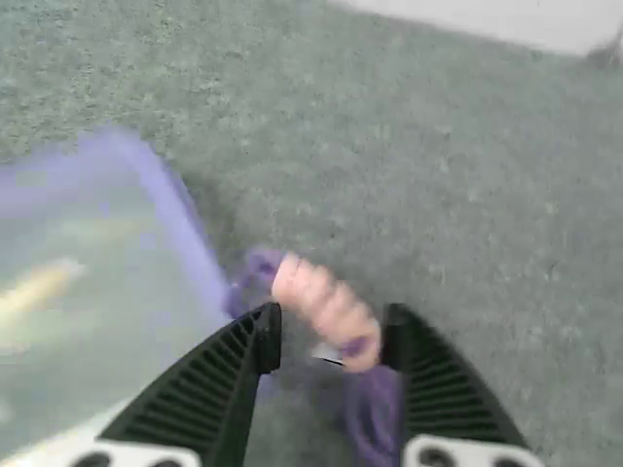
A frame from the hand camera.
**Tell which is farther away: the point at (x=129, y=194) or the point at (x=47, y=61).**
The point at (x=47, y=61)

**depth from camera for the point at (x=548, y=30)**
17.2 in

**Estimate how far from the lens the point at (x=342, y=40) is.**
14.7 in

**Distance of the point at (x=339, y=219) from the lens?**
10.6 in

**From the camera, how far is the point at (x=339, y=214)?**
10.7 in

